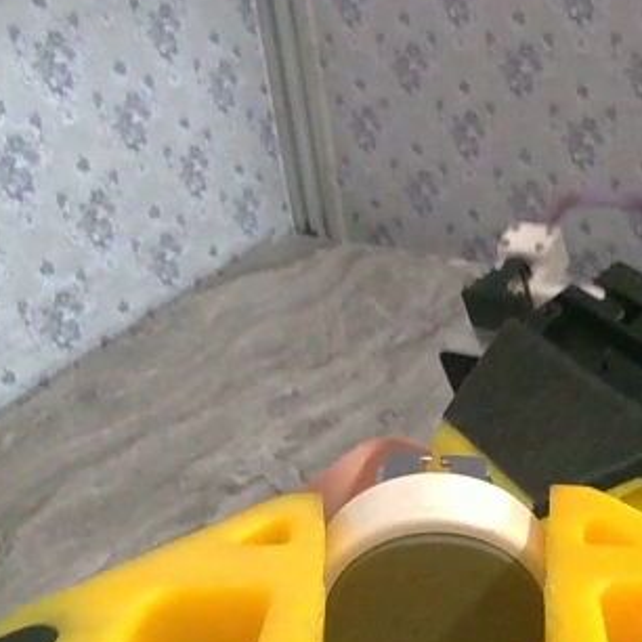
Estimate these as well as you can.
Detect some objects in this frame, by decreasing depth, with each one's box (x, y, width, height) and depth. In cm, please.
pink object: [306, 436, 118, 84], 45.2 cm
white plastic part: [495, 222, 109, 86], 29.2 cm

